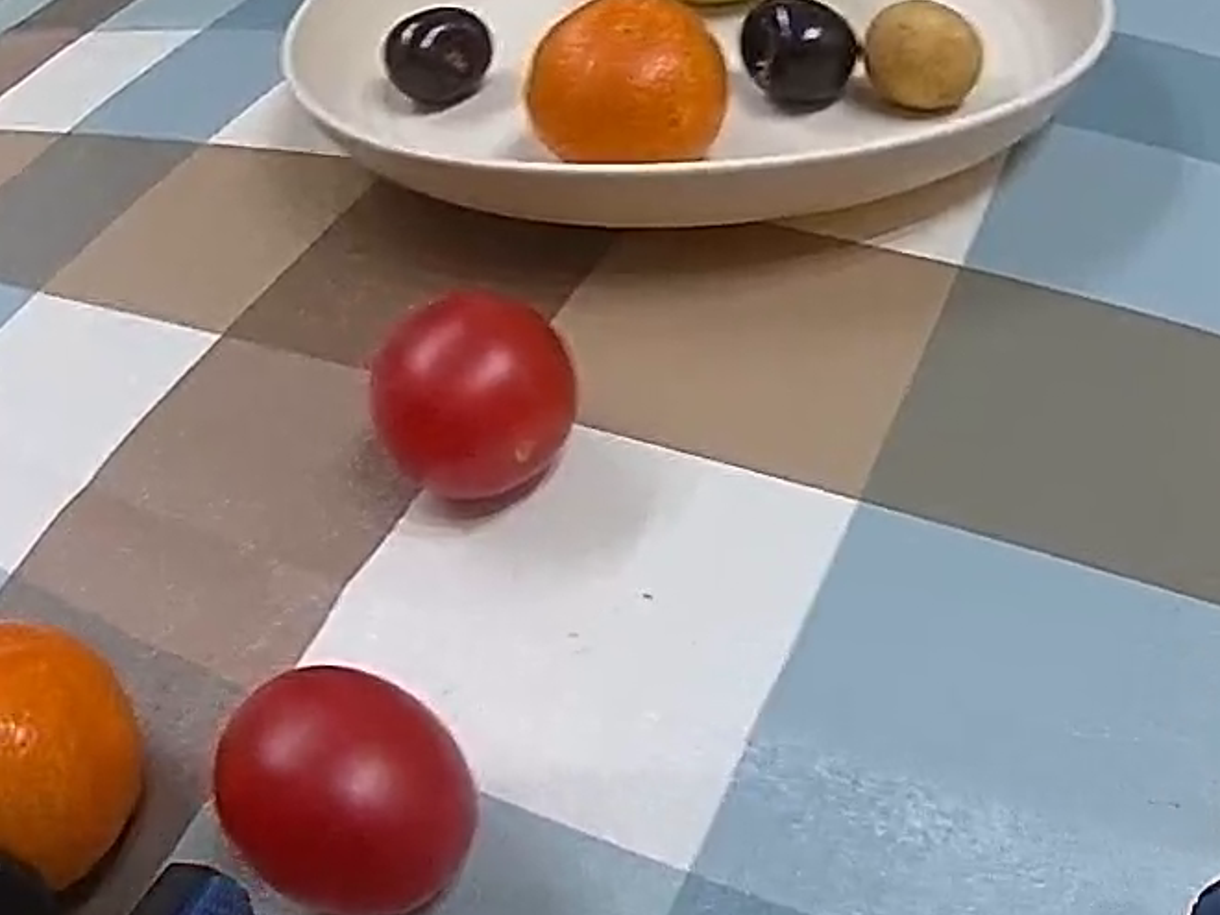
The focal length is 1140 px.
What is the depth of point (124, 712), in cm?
13.4
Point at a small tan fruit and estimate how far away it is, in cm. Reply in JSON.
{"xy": [927, 58], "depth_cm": 22.4}
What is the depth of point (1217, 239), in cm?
21.4
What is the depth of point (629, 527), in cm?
17.2
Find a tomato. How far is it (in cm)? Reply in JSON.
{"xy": [475, 374], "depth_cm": 15.6}
